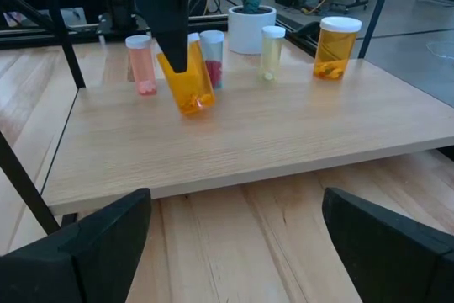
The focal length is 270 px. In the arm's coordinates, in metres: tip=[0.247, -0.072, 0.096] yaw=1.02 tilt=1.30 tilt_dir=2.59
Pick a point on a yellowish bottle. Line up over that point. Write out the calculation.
Yellowish bottle: at (190, 85)
Where the gripper would land: below the picture
Gap right in the picture ≈ -0.033 m
Gap up in the picture ≈ 0.182 m
Picture right, in the arm's axes = (cos(yaw), sin(yaw)) = (cos(1.02), sin(1.02)) = (0.523, 0.852)
Picture up, in the arm's axes = (-sin(yaw), cos(yaw)) = (-0.852, 0.523)
Move = gap right × picture right + gap up × picture up = -0.033 × (0.523, 0.852) + 0.182 × (-0.852, 0.523) = (-0.172, 0.067) m
New position = tip + move = (0.247, -0.072) + (-0.172, 0.067) = (0.075, -0.005) m
Distance to move = √((-0.172)² + 0.067²) = 0.185 m
Lined up before the move (within 0.02 m)? 0.185 ≥ 0.02, so no
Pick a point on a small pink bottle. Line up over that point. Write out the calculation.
Small pink bottle: at (138, 42)
Where the gripper would land: below the picture
Gap right in the picture ≈ -0.093 m
Gap up in the picture ≈ 0.237 m
Picture right, in the arm's axes = (cos(yaw), sin(yaw)) = (cos(1.02), sin(1.02)) = (0.523, 0.852)
Picture up, in the arm's axes = (-sin(yaw), cos(yaw)) = (-0.852, 0.523)
Move = gap right × picture right + gap up × picture up = -0.093 × (0.523, 0.852) + 0.237 × (-0.852, 0.523) = (-0.251, 0.045) m
New position = tip + move = (0.247, -0.072) + (-0.251, 0.045) = (-0.004, -0.027) m
Distance to move = √((-0.251)² + 0.045²) = 0.255 m
Lined up before the move (within 0.02 m)? 0.255 ≥ 0.02, so no
